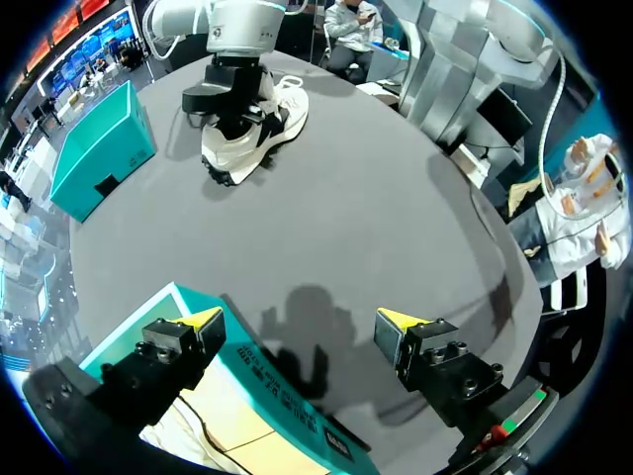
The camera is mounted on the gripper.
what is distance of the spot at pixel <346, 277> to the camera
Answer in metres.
0.313
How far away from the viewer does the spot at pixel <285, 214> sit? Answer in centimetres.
34.6
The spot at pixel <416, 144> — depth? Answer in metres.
0.442
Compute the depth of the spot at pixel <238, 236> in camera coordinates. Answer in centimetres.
32.6
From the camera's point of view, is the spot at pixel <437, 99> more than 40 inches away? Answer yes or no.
No
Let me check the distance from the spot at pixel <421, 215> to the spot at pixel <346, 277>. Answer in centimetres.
19.9
